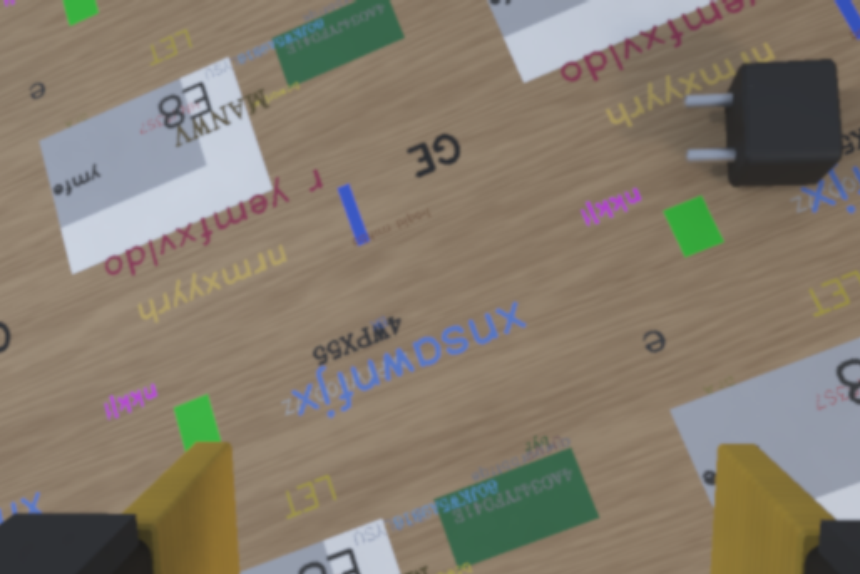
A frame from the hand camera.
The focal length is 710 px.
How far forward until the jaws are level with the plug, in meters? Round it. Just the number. 0.12
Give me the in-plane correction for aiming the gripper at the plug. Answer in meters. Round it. 0.09 right and 0.07 up
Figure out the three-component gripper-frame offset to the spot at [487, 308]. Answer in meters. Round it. 0.01 right, 0.01 up and 0.13 forward
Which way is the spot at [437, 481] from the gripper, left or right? left
